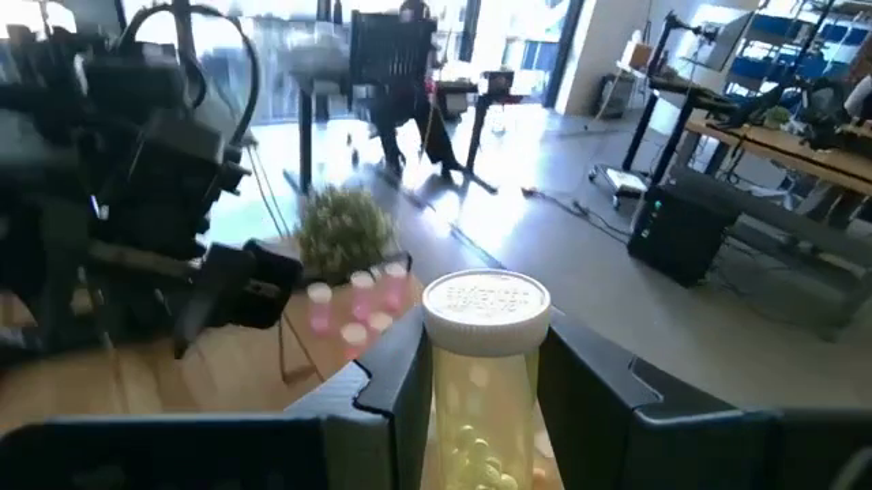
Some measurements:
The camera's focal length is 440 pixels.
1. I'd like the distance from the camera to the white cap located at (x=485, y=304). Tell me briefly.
It's 8.8 centimeters away.
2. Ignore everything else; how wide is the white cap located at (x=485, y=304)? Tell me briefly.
2.4 centimeters
